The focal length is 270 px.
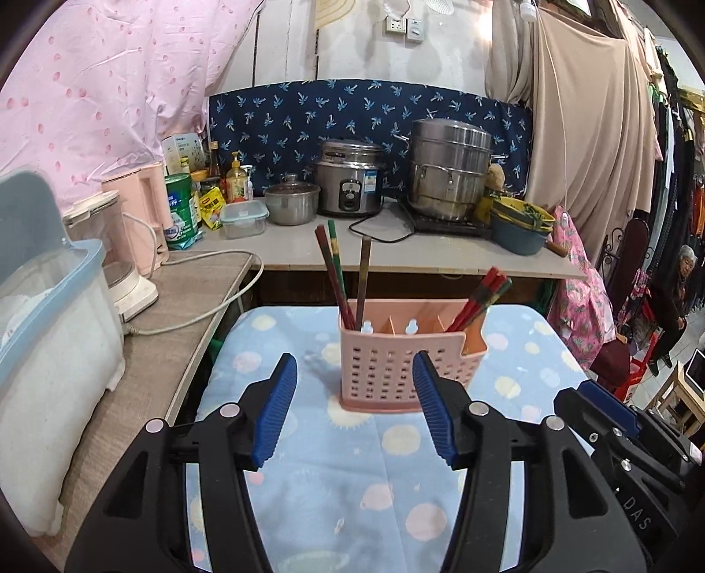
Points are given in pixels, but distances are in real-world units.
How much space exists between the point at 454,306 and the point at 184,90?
3.556 feet

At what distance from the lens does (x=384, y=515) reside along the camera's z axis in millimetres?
220

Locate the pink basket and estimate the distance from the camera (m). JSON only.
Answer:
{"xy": [403, 363], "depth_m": 0.297}

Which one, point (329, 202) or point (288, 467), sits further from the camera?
point (329, 202)

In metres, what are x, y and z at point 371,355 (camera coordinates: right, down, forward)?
(0.020, 0.077, 0.292)

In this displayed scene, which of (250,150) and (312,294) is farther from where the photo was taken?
(250,150)

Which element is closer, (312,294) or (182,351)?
(182,351)

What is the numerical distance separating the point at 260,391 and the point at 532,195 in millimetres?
1306

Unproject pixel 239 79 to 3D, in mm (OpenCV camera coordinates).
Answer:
(-519, -941, 885)

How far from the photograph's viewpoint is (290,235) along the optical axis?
0.776 metres

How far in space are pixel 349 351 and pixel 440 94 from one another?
111.8cm

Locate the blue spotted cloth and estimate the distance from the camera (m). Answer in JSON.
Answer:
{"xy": [388, 475], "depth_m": 0.264}

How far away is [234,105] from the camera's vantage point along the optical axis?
880 mm

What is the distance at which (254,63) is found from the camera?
852mm

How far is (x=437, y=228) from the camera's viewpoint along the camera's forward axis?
0.825m

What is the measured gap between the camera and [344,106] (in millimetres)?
920

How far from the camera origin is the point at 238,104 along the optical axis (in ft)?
2.895

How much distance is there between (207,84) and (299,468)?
1258 mm

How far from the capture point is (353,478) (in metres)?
0.262
